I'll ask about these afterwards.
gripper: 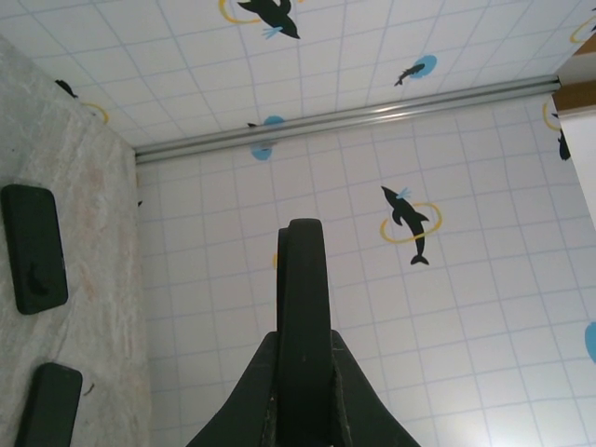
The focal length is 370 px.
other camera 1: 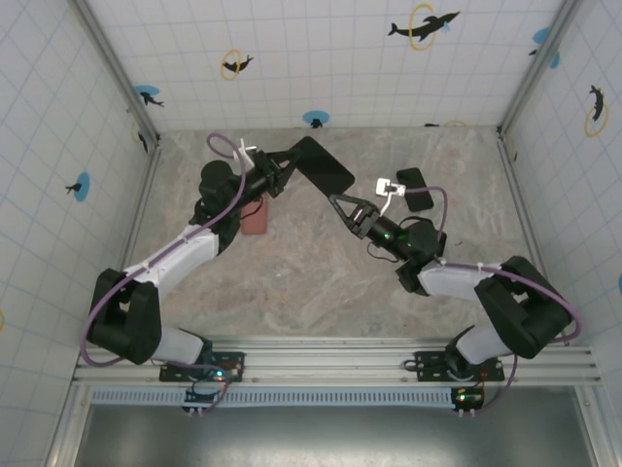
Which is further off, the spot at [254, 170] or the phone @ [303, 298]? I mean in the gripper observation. The spot at [254, 170] is farther.
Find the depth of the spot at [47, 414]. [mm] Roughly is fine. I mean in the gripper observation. I'd say 402 millimeters.
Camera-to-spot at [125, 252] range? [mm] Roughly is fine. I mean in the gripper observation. 661 millimeters.
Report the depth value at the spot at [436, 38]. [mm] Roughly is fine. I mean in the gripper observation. Looks like 625 millimeters.
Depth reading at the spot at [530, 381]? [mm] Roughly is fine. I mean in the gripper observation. Its depth is about 711 millimeters.
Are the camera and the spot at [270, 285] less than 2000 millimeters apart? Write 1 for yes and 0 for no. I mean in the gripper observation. 1
